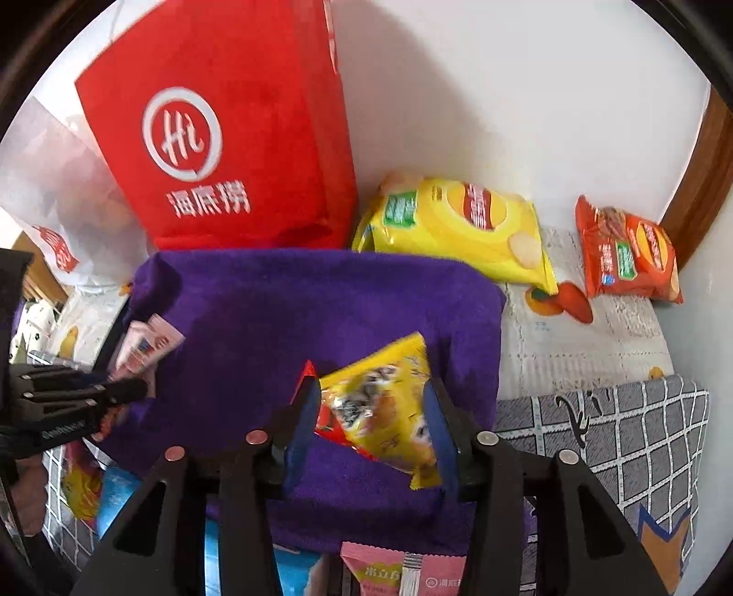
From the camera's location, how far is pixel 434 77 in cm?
18.7

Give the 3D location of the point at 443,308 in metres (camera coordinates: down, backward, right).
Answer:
(-0.002, -0.208, 0.054)

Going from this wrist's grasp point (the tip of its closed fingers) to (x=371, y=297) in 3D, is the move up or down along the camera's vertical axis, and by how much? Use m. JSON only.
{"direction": "up", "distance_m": 0.048}

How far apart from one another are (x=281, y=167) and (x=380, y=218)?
95mm

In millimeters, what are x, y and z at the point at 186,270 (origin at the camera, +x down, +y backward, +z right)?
(-43, -250, -195)

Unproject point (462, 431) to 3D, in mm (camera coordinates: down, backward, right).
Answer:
(38, -80, 28)

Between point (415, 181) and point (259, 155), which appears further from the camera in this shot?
point (415, 181)

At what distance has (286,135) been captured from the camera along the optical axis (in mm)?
148

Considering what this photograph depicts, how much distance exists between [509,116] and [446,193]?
0.365 feet

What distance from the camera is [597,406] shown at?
0.16m

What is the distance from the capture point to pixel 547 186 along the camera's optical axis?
0.26m

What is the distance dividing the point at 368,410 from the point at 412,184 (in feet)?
0.70

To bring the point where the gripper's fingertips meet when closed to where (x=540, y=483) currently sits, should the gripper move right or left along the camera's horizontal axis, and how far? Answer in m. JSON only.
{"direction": "right", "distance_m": 0.048}

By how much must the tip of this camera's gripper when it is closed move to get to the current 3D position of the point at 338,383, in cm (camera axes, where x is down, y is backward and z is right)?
(0.0, -1.1, -1.8)

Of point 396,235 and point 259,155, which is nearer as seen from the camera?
point 259,155

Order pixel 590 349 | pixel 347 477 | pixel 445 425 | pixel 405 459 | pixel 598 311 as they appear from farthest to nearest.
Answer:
pixel 598 311
pixel 590 349
pixel 347 477
pixel 405 459
pixel 445 425

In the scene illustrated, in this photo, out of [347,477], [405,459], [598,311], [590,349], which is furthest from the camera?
[598,311]

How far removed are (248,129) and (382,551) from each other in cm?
25.4

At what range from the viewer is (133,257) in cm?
25.4

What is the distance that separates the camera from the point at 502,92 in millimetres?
185

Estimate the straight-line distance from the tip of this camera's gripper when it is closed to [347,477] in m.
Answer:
0.07

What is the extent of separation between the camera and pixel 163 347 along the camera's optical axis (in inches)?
7.11

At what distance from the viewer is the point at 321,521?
0.444 feet

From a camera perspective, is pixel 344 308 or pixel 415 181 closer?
pixel 344 308

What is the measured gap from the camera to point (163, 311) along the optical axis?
0.778 feet

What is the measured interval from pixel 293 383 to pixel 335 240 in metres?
0.12

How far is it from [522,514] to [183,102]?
26.3cm
